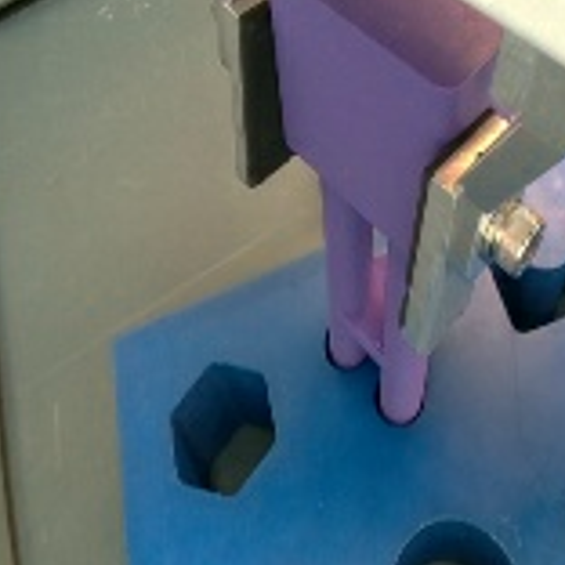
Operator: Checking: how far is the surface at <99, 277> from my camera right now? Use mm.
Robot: 327 mm
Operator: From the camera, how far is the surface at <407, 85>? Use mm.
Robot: 121 mm
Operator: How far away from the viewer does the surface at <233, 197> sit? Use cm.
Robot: 33.3 cm
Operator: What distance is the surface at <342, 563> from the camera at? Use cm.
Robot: 18.8 cm
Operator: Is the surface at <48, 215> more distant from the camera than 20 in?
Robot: no
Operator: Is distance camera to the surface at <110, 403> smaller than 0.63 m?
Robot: yes
